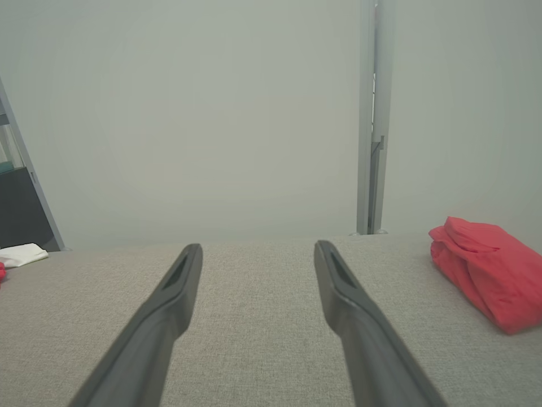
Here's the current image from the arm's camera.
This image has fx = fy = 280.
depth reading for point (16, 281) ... 17.0 inches
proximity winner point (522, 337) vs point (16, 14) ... point (522, 337)
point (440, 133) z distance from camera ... 28.5 inches
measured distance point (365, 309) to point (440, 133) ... 30.9 inches
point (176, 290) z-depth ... 3.1 inches
